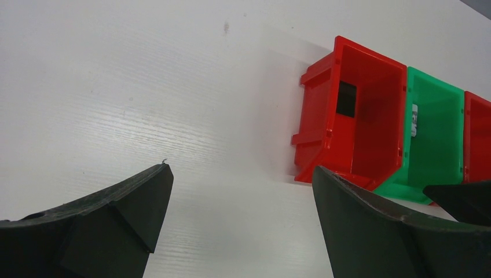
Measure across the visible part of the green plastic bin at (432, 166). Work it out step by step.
True size ≈ 18.2 cm
Opposite edges: (414, 201), (446, 83)
Apparent size = √((446 − 414)² + (201 − 83)²) = 122 px
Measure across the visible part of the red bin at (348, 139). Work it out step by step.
True size ≈ 13.1 cm
Opposite edges: (302, 106), (404, 118)
Apparent size = √((404 − 302)² + (118 − 106)²) = 103 px
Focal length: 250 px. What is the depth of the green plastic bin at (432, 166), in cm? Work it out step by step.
Distance from the camera = focal length × true size / apparent size = 250 × 18.2 / 122 = 37.3 cm
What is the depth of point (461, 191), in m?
0.30
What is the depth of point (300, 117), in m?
0.36
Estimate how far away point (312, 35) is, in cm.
38.5
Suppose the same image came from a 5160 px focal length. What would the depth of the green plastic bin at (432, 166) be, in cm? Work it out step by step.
Distance from the camera = focal length × true size / apparent size = 5160 × 18.2 / 122 = 769.8 cm
